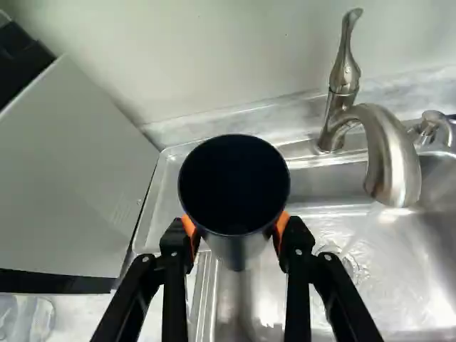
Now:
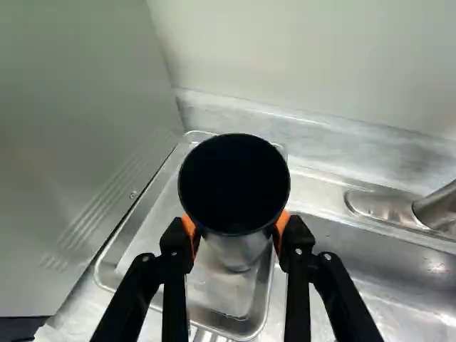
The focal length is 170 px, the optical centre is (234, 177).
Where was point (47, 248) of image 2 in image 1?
[102, 238]
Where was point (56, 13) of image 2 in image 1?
[63, 124]
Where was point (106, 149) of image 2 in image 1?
[113, 179]
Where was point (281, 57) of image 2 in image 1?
[192, 83]
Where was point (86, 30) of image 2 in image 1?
[79, 124]
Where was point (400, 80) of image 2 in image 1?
[267, 67]
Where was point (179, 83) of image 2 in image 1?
[140, 121]
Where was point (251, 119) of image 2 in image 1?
[196, 126]
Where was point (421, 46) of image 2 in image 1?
[264, 45]
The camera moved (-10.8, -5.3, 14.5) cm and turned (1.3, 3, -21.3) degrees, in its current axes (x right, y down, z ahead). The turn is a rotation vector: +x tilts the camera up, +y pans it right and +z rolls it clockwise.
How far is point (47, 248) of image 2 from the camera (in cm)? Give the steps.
Match in image 1: (102, 238)
Lens distortion: too large to triangulate
Depth by eye ≈ 17.3 cm
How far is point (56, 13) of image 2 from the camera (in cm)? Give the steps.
Match in image 1: (63, 124)
Lens distortion: too large to triangulate
Depth by eye ≈ 13.1 cm
